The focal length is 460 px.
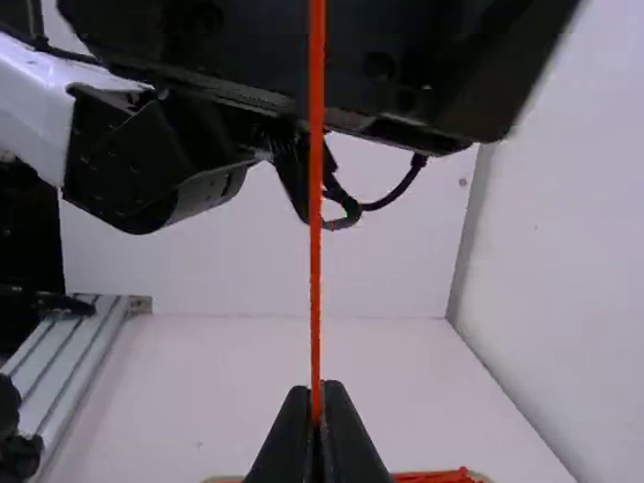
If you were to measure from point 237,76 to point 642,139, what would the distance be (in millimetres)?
632

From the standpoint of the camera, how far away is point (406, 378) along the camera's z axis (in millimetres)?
771

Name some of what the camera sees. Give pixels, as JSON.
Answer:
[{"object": "single red cable tie", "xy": [316, 190]}]

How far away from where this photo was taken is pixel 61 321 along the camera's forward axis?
2.466 ft

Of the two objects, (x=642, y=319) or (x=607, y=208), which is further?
(x=607, y=208)

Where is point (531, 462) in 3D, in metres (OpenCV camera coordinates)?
(0.286, 0.303, 0.619)

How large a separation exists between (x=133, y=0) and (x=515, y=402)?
2.756ft

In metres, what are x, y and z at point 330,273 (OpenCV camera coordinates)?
(0.016, 0.063, 0.908)

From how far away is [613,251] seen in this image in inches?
23.59

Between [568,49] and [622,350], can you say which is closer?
[622,350]

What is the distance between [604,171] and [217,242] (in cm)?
63.2

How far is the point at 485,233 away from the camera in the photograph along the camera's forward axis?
89.6cm

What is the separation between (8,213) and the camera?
1645 millimetres

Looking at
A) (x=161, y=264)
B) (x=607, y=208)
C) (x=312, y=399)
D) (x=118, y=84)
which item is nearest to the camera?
(x=312, y=399)

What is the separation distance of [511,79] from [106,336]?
774 mm

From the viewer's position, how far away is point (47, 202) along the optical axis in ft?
5.39

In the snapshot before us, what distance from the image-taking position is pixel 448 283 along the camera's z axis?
0.97 metres

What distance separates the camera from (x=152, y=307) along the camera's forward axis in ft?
2.87
